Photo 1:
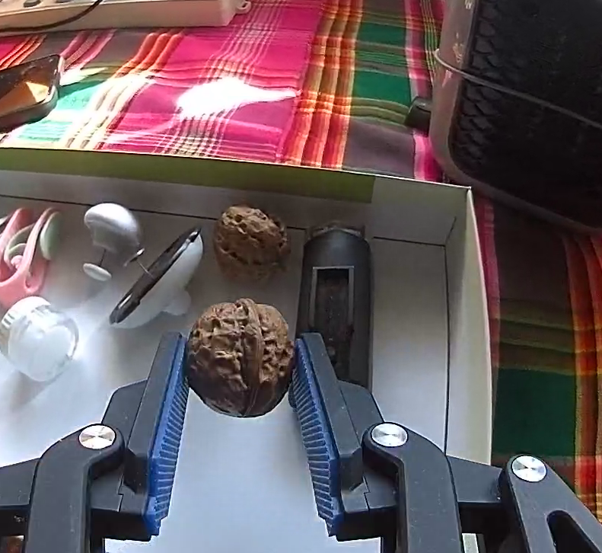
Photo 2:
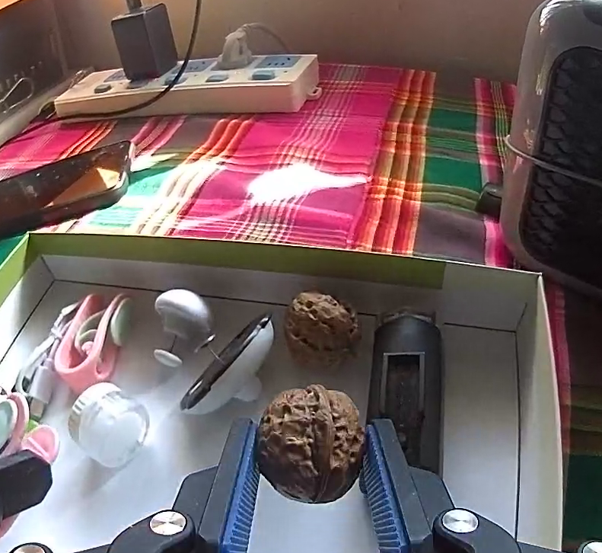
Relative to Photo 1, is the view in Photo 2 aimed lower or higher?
higher
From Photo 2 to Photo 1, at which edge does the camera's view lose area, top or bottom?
top
